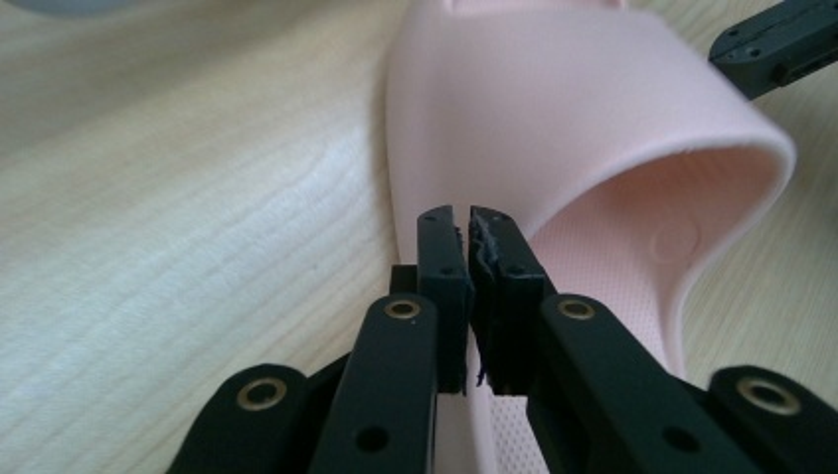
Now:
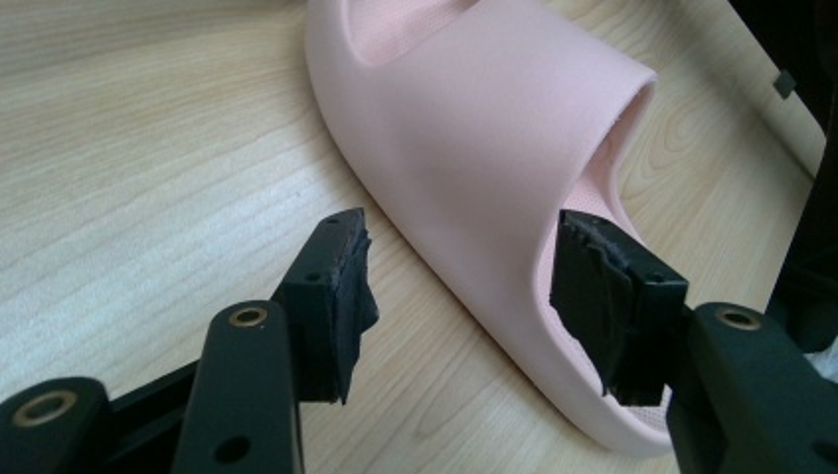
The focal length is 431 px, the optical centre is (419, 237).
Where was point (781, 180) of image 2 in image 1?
out of view
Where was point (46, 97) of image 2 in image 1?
[10, 193]
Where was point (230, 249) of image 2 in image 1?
[239, 351]
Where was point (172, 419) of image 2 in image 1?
on the gripper
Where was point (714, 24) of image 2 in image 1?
out of view
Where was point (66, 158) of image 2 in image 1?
[39, 267]
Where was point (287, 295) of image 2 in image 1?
on the gripper
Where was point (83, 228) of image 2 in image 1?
[66, 350]
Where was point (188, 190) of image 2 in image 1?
[185, 283]
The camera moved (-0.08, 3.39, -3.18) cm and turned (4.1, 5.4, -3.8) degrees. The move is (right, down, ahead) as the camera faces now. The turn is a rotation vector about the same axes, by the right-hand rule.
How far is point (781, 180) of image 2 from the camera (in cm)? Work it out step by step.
Same point in image 1: out of view, so can't triangulate
Depth by eye ≈ 36.9 cm
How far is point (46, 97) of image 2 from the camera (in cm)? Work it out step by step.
Same point in image 1: (10, 193)
Lens distortion: small
Without the rotation = (10, 193) rotated by (-4.1, -5.4, 3.8) degrees = (-68, 190)
Disparity in x = -68 − 46 = -114 px
Pixels from centre = -68 − 419 = -487 px
Depth = (focal length × move right − pixels from centre × move ahead) / disparity = (431 × (-0.08) − (-487) × (-3.18)) / (-114) = (-34.48 − 1548.66) / (-114) = -1583.14 / (-114) = 13.9 cm
